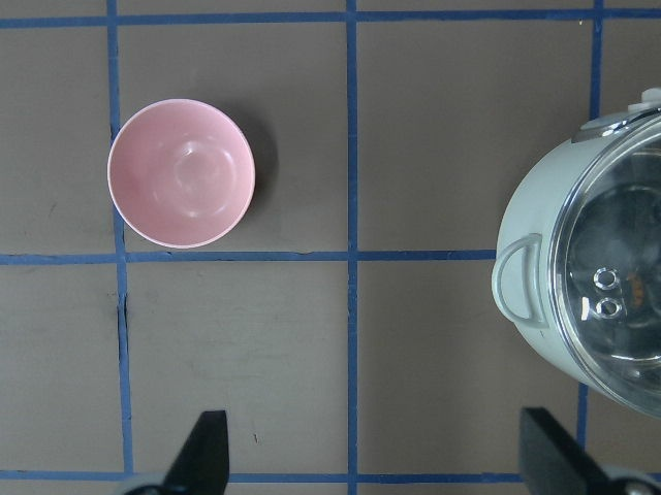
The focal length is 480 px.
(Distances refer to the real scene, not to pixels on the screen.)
Determine the distance from the spot at pixel <622, 101> to the spot at pixel <473, 29>. 16.5 centimetres
For this image, determine the depth of the spot at pixel <473, 29>. 47.1 centimetres
How far is the spot at pixel <430, 253> to the spot at pixel <309, 150>? 16.2 centimetres
Estimate depth: the spot at pixel <622, 101>. 47.3 centimetres
